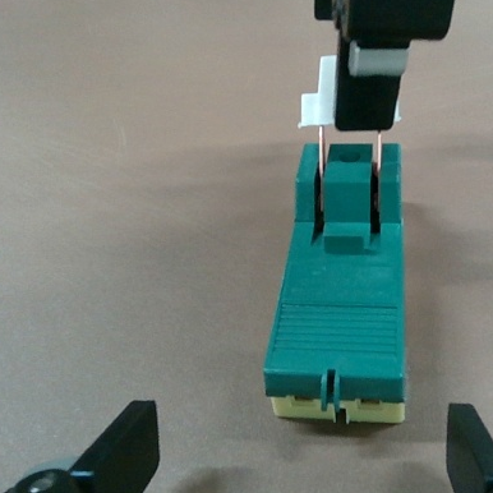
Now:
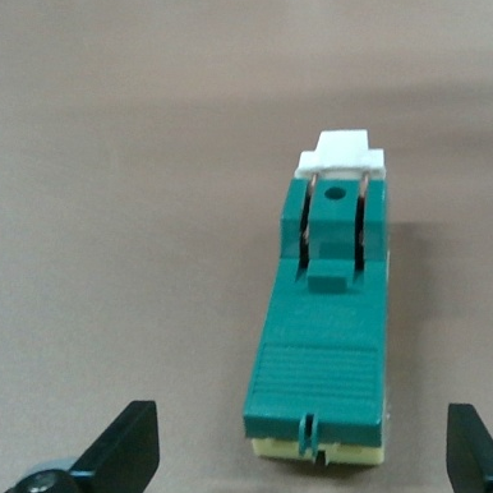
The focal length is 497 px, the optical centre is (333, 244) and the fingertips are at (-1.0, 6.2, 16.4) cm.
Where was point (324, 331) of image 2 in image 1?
[342, 290]
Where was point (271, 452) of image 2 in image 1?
[291, 412]
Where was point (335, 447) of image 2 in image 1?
[356, 405]
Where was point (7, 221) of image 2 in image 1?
[16, 198]
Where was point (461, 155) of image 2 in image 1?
[473, 125]
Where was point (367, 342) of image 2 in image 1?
[386, 300]
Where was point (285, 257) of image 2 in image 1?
[300, 220]
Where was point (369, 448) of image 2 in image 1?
[391, 405]
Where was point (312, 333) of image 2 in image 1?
[330, 293]
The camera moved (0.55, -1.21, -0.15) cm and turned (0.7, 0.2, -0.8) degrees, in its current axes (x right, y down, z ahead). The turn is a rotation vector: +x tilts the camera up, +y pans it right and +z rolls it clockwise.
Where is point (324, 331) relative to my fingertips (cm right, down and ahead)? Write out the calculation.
In image 1: (342, 290)
Lens distortion: small
Corrected for the turn = (342, 290) rotated by (-0.7, -0.2, 0.8) degrees = (340, 296)
Shift in y = 296 - 331 = -35 px
Pixels from centre = 296 - 244 = 52 px
Depth = (focal length × move down - pixels from centre × move ahead) / shift = (497 × (-1.21) - 52 × (-0.15)) / (-35) = (-601.37 - (-7.8)) / (-35) = -593.57 / (-35) = 17.0 cm
Right of the camera = (x - centre x) × depth / focal length = (324 - 333) × 17.0 / 497 = -0.3 cm
Down from the camera = (y - centre y) × depth / focal length = (331 - 244) × 17.0 / 497 = 3.0 cm
From the fingertips = (right, down, depth) - fingertips = (-0.3, 3.0, 17.0) - (-1.0, 6.2, 16.4) = (0.7, -3.2, 0.6) cm
Between the fingers? no
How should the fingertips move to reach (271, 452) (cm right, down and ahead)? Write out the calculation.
In image 1: (291, 412)
Lens distortion: small
Corrected for the turn = (291, 412) rotated by (-0.7, -0.2, 0.8) degrees = (287, 418)
Shift in y = 418 - 452 = -34 px
Pixels from centre = 418 - 244 = 174 px
Depth = (focal length × move down - pixels from centre × move ahead) / shift = (497 × (-1.21) - 174 × (-0.15)) / (-34) = (-601.37 - (-26.1)) / (-34) = -575.27 / (-34) = 16.9 cm
Right of the camera = (x - centre x) × depth / focal length = (271 - 333) × 16.9 / 497 = -2.1 cm
Down from the camera = (y - centre y) × depth / focal length = (452 - 244) × 16.9 / 497 = 7.1 cm
From the fingertips = (right, down, depth) - fingertips = (-2.1, 7.1, 16.9) - (-1.0, 6.2, 16.4) = (-1.1, 0.9, 0.5) cm
Between the fingers? yes
